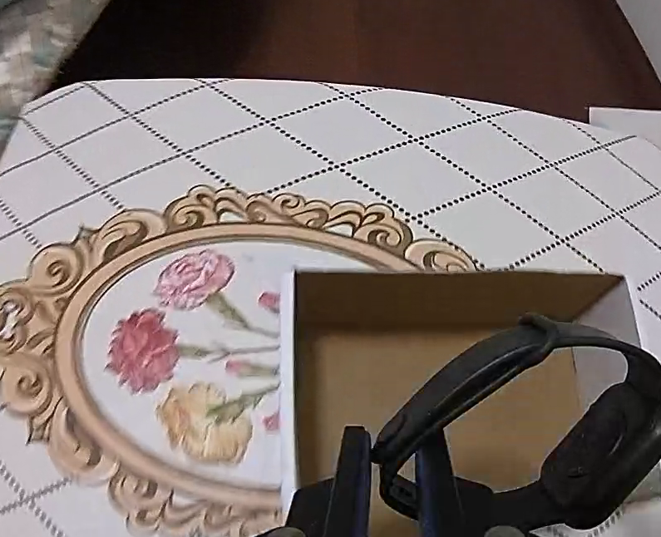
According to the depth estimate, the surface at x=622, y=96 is 107.3 centimetres from the camera.
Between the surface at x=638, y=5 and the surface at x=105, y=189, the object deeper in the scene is the surface at x=638, y=5.
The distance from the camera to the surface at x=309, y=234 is 31.8 centimetres.
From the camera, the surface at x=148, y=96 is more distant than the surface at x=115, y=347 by 8.6 centimetres.
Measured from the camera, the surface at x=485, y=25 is 113.0 centimetres away.
